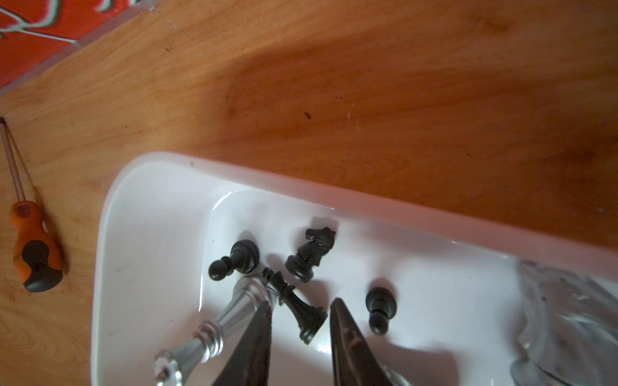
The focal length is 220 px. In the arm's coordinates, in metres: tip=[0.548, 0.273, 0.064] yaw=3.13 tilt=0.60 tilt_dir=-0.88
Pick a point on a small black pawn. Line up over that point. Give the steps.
Small black pawn: pixel (243, 260)
Where the gripper would land: (329, 277)
Gap right in the picture ≈ -0.055 m
Gap up in the picture ≈ 0.006 m
Picture right, in the arm's axes = (cos(yaw), sin(yaw)) = (cos(3.13), sin(3.13)) = (-1.000, 0.012)
Picture up, in the arm's axes = (-sin(yaw), cos(yaw)) = (-0.012, -1.000)
Move = gap right × picture right + gap up × picture up = -0.055 × (-1.000, 0.012) + 0.006 × (-0.012, -1.000) = (0.055, -0.007) m
Goal = tip + move = (0.548, 0.273) + (0.055, -0.007) = (0.603, 0.266) m
Distance to move = √(0.055² + (-0.007)²) = 0.055 m
Lined up before the move (within 0.02 m)? 0.055 ≥ 0.02, so no
